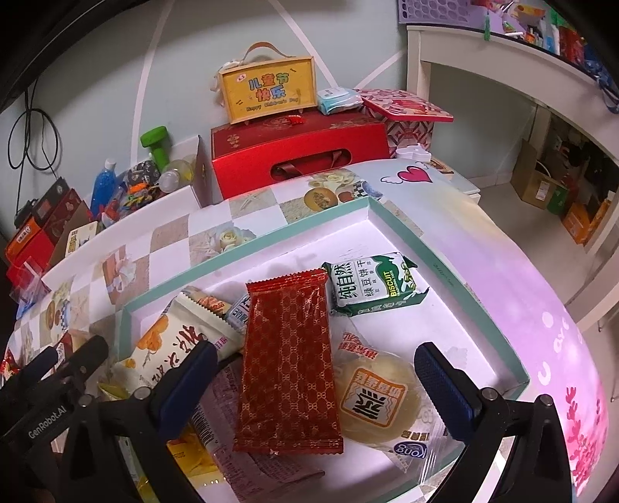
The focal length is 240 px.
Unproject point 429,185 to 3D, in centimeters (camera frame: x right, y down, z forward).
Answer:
(16.6, -12.6, 29.7)

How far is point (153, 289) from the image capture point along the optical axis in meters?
0.201

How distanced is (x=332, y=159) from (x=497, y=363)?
1.329 feet

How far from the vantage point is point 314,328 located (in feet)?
0.470

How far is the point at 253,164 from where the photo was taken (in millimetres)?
362

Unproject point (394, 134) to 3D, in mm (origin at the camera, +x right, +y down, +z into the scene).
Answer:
(190, -324, 464)

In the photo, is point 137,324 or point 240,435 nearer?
point 240,435

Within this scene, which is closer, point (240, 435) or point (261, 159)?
point (240, 435)

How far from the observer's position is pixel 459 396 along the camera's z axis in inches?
2.46

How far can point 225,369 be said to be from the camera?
14.4 centimetres

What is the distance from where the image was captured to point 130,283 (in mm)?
240

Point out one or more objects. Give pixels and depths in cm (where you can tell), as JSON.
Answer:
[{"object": "teal-rimmed white tray", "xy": [391, 217], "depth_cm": 22.1}, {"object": "white-orange bag", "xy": [170, 341], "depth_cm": 13.3}, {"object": "round pastry", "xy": [373, 399], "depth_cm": 10.6}, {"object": "green biscuit pack", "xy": [371, 284], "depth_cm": 17.8}, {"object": "white shelf", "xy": [503, 70]}, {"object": "red patterned packet", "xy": [288, 360], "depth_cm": 13.2}]

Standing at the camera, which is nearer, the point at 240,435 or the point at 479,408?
the point at 479,408

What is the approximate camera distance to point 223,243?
26.5 cm

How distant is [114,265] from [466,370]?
0.428 meters

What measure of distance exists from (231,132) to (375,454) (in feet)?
1.824

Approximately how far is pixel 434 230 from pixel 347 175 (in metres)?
0.152

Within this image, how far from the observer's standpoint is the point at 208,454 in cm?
10.7
